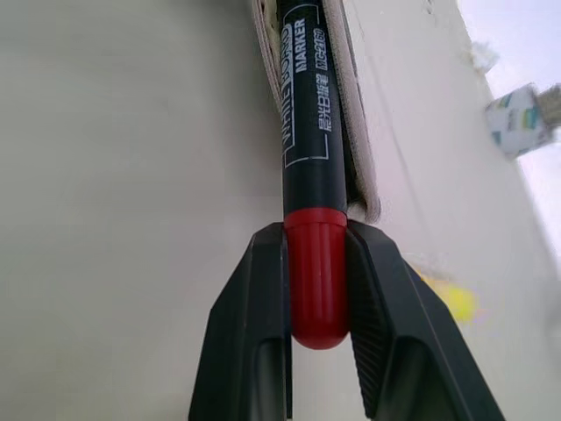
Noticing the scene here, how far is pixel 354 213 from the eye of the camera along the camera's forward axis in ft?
0.375

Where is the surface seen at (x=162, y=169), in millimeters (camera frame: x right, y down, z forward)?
(-39, -14, 119)

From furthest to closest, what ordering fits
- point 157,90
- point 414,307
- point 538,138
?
point 538,138 → point 157,90 → point 414,307

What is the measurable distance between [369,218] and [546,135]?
19.51 inches

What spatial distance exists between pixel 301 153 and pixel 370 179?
0.030 meters

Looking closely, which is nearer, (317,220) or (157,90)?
(317,220)

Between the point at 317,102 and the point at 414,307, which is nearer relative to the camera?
the point at 414,307

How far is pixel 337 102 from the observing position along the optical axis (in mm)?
108

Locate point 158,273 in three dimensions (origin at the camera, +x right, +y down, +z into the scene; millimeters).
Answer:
(-35, 19, 103)

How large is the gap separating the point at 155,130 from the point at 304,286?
79 millimetres

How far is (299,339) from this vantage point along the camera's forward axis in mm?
79

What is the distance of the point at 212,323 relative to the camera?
0.209ft

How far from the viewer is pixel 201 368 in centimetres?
5.8

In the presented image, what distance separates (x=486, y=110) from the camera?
50.4 centimetres

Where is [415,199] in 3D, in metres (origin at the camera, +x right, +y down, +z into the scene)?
(0.105, -0.008, 0.260)

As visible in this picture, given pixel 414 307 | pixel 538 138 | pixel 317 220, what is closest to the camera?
pixel 414 307

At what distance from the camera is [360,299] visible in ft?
0.238

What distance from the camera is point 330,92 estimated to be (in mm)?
105

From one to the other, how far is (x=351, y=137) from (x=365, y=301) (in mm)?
60

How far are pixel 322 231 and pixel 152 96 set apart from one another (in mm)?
83

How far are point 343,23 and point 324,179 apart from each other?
0.053 m

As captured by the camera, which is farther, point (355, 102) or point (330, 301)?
point (355, 102)

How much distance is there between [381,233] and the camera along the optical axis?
0.282ft
